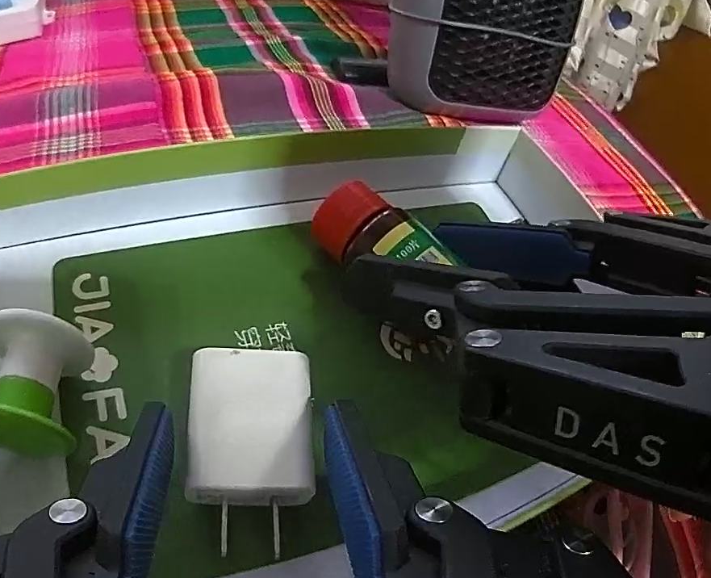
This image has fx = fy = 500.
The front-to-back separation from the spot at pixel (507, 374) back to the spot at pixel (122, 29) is 20.2 centimeters.
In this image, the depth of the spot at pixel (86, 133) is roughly 20.3 centimeters.
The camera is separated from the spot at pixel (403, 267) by 13.8 centimeters.
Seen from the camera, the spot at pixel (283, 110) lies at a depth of 24.6 centimeters.
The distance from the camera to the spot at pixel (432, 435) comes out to 15.2 centimeters.
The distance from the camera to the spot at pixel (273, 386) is 12.7 centimeters.
